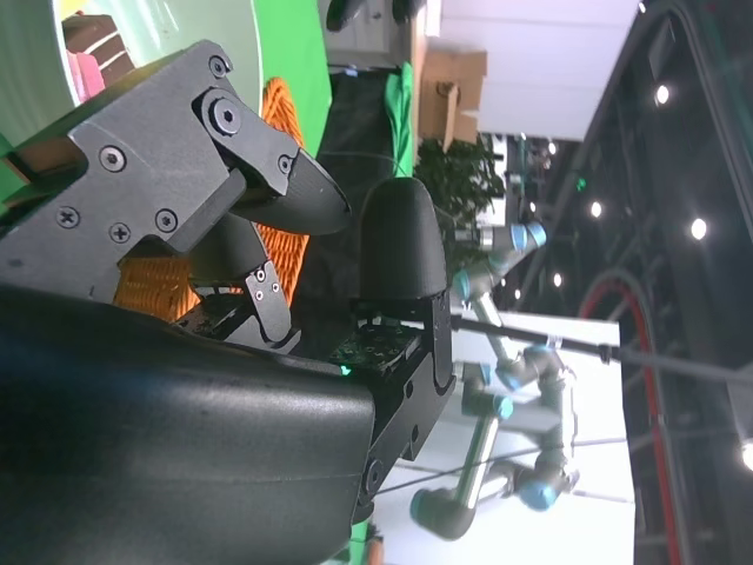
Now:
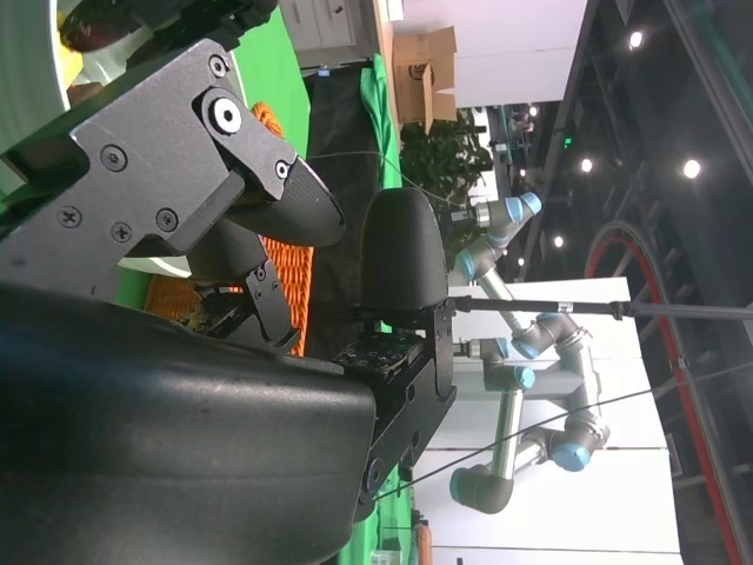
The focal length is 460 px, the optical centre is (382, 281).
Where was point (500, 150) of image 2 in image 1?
[514, 181]
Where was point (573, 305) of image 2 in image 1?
[562, 341]
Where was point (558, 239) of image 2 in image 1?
[557, 277]
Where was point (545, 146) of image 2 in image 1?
[558, 184]
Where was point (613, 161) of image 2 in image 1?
[623, 210]
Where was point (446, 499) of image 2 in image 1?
[404, 518]
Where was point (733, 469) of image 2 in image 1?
[697, 534]
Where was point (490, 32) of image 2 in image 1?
[521, 62]
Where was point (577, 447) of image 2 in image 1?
[544, 487]
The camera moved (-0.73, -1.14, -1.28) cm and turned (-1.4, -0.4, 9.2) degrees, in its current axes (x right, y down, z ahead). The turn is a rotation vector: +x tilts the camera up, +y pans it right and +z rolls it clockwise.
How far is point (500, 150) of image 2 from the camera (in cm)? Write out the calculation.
Same point in image 1: (514, 181)
Lens distortion: small
With the camera's turn undone = (514, 181) rotated by (1.4, 0.4, -9.2) degrees = (500, 149)
Parallax in y = 149 - 150 = -1 px, too small to triangulate
Depth ≈ 541.9 cm
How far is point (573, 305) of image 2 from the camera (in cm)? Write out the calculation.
Same point in image 1: (562, 341)
Lens distortion: small
With the camera's turn undone = (562, 341) rotated by (1.4, 0.4, -9.2) degrees = (572, 300)
Parallax in y = 300 - 305 = -5 px, too small to triangulate
Depth ≈ 92.5 cm
